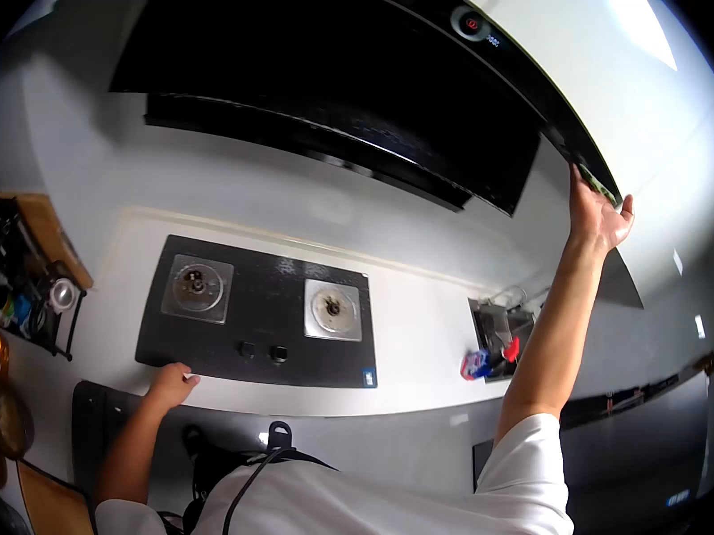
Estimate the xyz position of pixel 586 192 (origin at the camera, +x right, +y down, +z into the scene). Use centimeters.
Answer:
(33.6, -11.5, 28.3)

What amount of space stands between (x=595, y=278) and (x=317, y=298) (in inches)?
31.42

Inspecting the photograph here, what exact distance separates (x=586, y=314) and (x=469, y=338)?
0.961 metres

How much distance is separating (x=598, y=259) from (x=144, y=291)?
1.048 meters

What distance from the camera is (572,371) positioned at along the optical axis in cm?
26.9

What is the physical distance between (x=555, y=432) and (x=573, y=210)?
0.300 meters

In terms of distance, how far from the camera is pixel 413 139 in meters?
0.450

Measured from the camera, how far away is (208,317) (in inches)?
27.57

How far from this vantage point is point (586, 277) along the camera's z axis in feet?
0.877

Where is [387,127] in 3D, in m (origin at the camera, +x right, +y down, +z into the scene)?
(0.053, -0.242, 0.427)

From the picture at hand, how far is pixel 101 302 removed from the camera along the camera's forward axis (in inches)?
22.72

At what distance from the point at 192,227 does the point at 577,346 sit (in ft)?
3.338

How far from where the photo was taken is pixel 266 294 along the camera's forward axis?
32.60 inches

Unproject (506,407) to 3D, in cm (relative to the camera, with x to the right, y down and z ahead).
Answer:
(21.3, 19.5, 30.8)

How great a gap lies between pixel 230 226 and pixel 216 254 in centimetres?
10.5

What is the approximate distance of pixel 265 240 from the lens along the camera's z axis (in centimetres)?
89.4

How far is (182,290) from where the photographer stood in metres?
0.702

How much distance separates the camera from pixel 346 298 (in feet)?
3.170
